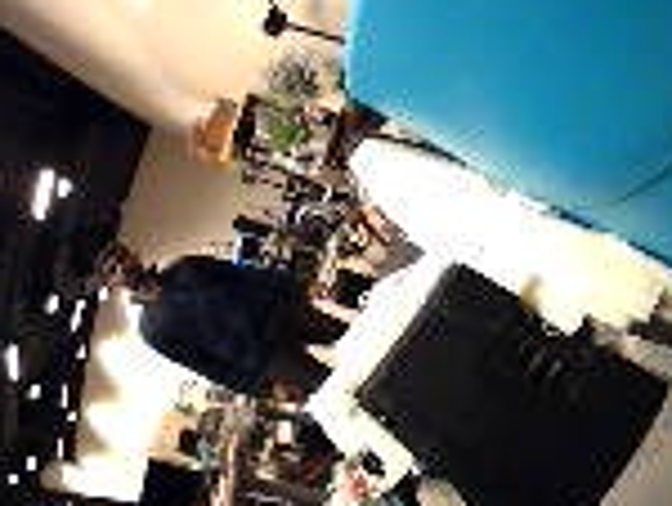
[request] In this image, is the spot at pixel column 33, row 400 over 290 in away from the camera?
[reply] no
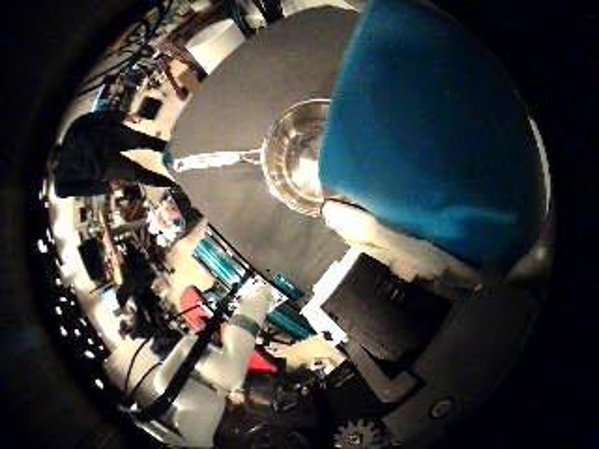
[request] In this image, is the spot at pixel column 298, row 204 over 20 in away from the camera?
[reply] no
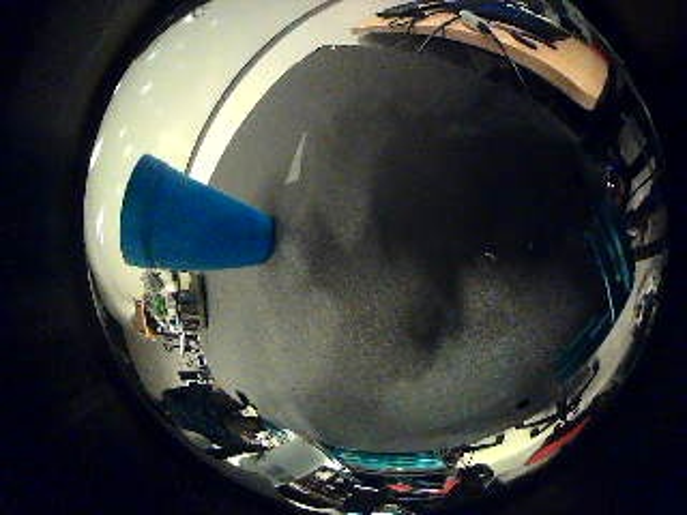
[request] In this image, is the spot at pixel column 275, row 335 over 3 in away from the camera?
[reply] yes
